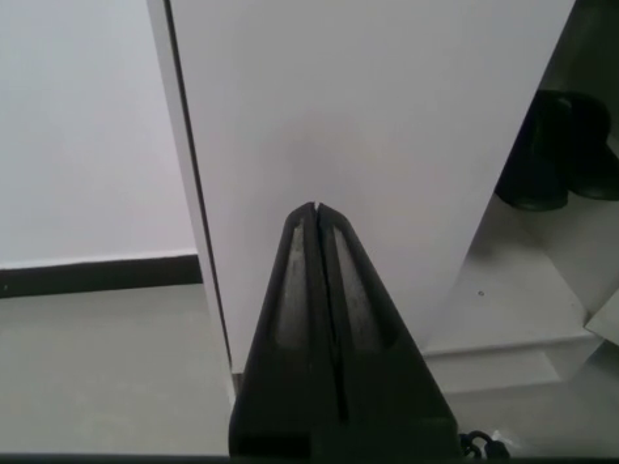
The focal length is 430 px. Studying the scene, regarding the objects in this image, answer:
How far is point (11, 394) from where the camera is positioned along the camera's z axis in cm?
67.3

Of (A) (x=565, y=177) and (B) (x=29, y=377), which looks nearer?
(A) (x=565, y=177)

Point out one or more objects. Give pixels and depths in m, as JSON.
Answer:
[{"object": "black slippers", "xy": [565, 152], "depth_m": 0.530}]

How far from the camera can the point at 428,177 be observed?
14.54 inches

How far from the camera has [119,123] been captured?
60.9 cm

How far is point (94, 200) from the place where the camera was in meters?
0.690

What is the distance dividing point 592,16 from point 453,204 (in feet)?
1.458

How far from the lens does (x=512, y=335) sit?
2.080ft

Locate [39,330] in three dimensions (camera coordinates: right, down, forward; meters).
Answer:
(-0.495, 0.180, 0.753)

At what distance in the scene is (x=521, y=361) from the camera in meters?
0.741

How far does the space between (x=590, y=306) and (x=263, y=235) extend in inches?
21.17

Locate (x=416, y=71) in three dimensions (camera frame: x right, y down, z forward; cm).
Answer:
(7.2, -11.0, 29.9)

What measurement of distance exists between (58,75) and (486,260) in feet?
2.279

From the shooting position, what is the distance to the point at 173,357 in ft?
2.407

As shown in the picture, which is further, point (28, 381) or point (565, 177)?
point (28, 381)

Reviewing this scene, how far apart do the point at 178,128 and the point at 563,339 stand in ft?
2.007

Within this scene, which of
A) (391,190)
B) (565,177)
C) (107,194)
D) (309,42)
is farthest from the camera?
(107,194)

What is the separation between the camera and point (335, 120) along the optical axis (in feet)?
1.025
